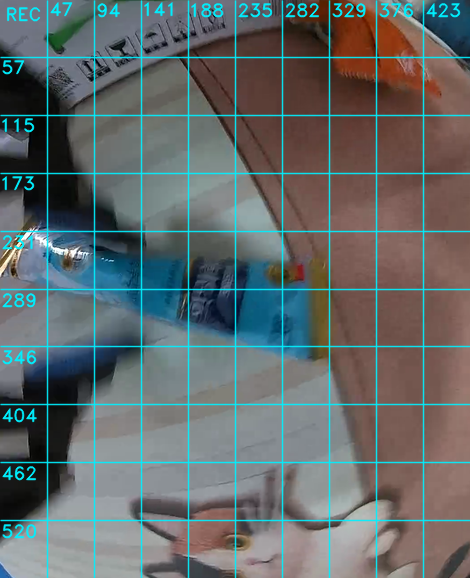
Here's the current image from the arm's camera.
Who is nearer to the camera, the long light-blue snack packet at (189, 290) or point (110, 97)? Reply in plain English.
Of the long light-blue snack packet at (189, 290) and point (110, 97), the shallower in depth is the long light-blue snack packet at (189, 290).
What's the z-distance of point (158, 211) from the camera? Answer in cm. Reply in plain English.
The distance between the camera and point (158, 211) comes out to 13.1 centimeters.
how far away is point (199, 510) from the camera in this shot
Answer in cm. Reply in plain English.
The range from the camera to point (199, 510) is 11.1 centimeters.
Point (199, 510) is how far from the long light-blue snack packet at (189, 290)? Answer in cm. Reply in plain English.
The distance from the long light-blue snack packet at (189, 290) to point (199, 510) is 11.8 centimeters.
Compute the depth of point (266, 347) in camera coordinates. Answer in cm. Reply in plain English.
Point (266, 347) lies at roughly 9.8 centimeters from the camera.
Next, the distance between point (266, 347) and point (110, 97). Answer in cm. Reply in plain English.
The 3D distance between point (266, 347) and point (110, 97) comes to 18.5 centimeters.
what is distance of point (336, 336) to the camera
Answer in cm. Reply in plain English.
Point (336, 336) lies at roughly 11.5 centimeters from the camera.
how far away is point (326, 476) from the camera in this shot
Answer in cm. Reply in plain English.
Relative to the camera, point (326, 476) sits at a depth of 10.7 centimeters.
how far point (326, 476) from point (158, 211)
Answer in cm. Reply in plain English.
distance from point (326, 476) to point (158, 211) is roughly 15.7 centimeters
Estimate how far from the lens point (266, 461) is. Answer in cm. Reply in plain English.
The camera is separated from point (266, 461) by 11.2 centimeters.
